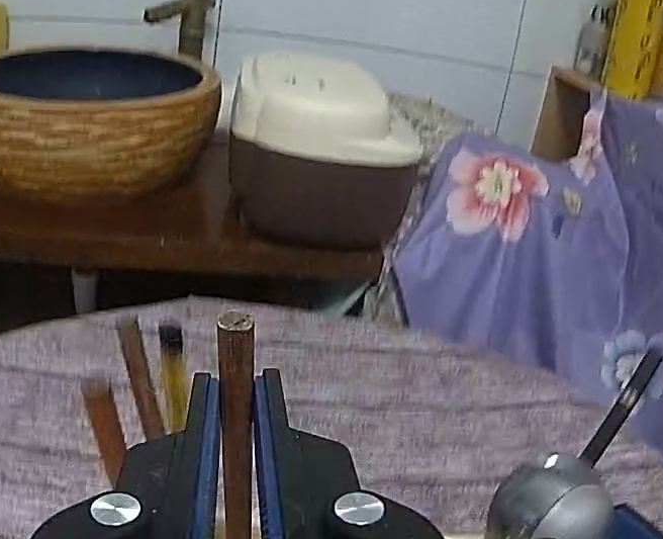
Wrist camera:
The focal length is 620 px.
| the spot at pixel (576,25) camera distance | 1.18m |
| the spot at pixel (632,459) distance from viewpoint | 0.49m |
| proximity winner the spot at pixel (303,121) vs the spot at pixel (601,340) | The spot at pixel (303,121) |
| depth to the spot at pixel (310,363) | 0.55m |
| the spot at pixel (270,102) vs the spot at pixel (629,98) farther | The spot at pixel (629,98) |
